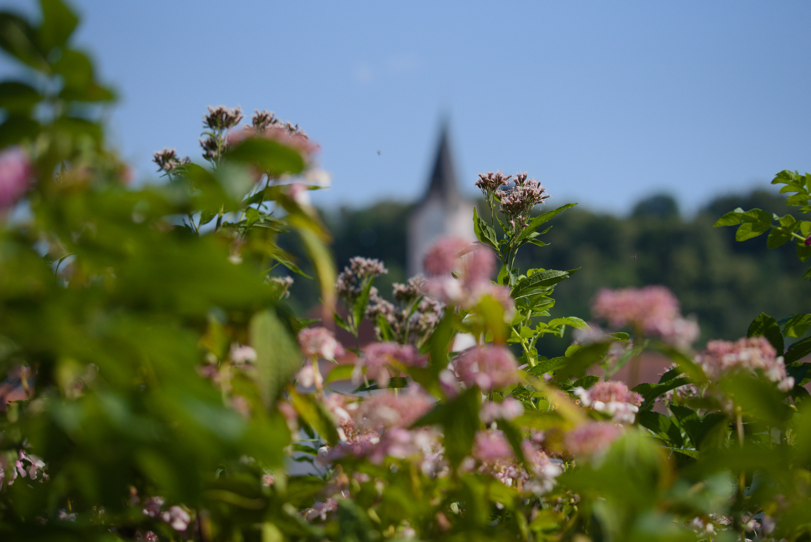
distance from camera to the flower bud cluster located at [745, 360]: 52 cm
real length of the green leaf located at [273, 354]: 5 cm
